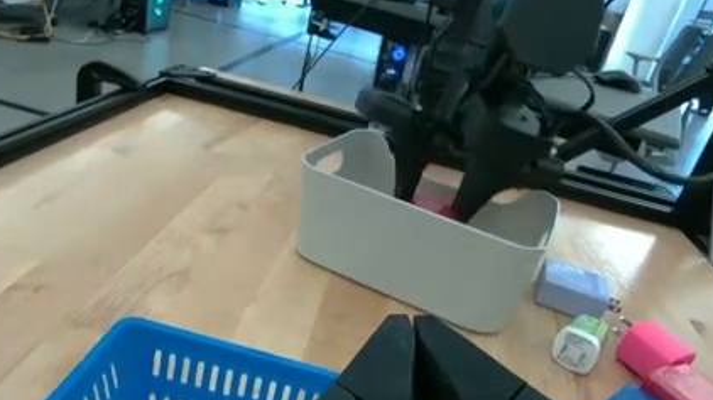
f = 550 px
the bin seen at [404, 242] camera depth (metres): 0.410
the surface at [49, 343] camera depth (metres): 0.313
the surface at [551, 178] camera depth (metres): 0.453
the surface at [509, 142] camera depth (metres): 0.384
